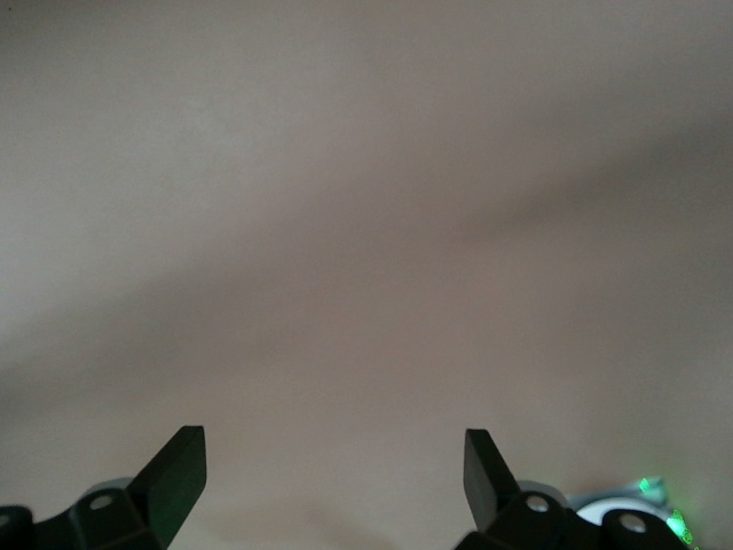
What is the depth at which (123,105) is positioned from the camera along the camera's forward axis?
494 mm

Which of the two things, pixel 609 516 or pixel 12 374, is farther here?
pixel 12 374

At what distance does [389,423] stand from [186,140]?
1.488 ft

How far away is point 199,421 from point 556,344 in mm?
519

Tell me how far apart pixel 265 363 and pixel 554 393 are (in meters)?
0.39

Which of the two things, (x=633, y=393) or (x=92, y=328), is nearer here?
(x=633, y=393)

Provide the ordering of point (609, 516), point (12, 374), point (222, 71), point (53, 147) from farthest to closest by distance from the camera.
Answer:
point (12, 374) → point (53, 147) → point (222, 71) → point (609, 516)

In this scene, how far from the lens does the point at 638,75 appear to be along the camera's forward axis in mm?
433

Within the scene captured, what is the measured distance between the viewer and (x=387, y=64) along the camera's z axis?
0.45m

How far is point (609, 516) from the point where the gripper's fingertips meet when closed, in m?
0.09

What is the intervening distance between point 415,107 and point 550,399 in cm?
41.1

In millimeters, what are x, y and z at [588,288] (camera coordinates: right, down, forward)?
(259, 14, 523)

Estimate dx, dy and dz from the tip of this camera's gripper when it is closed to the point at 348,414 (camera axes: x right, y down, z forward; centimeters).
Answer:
(-1.9, 13.6, 46.7)

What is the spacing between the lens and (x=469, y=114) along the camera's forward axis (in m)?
0.46

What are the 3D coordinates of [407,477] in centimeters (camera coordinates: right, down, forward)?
(5.7, 30.3, 66.7)

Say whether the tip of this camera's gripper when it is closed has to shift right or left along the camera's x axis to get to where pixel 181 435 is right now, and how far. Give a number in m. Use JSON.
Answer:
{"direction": "left", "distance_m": 0.049}

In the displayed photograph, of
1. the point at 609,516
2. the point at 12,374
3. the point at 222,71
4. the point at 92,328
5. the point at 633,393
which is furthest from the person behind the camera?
the point at 12,374

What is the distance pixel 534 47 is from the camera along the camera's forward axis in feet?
1.42

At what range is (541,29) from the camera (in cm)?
42.7

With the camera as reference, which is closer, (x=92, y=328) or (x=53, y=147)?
(x=53, y=147)

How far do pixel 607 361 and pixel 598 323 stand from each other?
2.27 inches

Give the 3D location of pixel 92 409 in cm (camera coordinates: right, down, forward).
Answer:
(-42.8, 20.5, 67.8)

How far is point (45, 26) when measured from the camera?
1.541 feet

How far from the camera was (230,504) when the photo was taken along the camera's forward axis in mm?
729

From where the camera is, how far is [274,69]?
18.27 inches

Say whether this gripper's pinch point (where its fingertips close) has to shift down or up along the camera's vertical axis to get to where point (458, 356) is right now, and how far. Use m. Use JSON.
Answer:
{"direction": "down", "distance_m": 0.045}

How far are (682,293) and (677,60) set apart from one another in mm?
256
